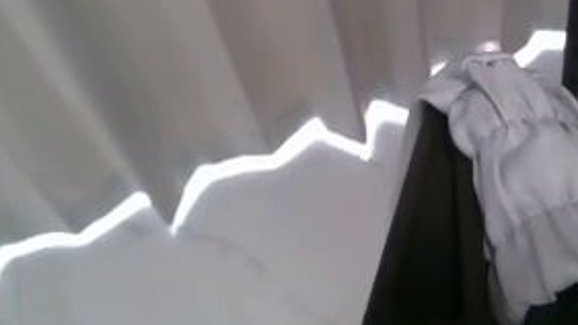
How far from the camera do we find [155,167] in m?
1.388

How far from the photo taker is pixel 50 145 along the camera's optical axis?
1.318 meters

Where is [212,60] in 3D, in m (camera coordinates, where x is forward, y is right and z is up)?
(1.284, -0.133, 0.191)

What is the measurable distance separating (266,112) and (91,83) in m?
0.353

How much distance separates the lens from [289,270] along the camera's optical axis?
1.313m

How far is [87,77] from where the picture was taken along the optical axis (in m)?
1.205

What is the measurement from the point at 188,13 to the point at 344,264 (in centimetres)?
54.1

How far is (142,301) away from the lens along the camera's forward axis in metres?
1.347

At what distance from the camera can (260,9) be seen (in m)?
1.251

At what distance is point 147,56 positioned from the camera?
4.140 ft

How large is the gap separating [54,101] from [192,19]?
280 mm

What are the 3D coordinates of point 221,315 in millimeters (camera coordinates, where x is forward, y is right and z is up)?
(1285, -114, -280)

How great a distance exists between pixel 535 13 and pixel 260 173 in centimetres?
72.2

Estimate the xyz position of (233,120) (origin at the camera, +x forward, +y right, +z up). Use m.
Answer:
(1.407, -0.103, 0.087)

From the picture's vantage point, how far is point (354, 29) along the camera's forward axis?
1.296 m

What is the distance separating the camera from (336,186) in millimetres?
1415

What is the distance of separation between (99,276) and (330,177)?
1.606 ft
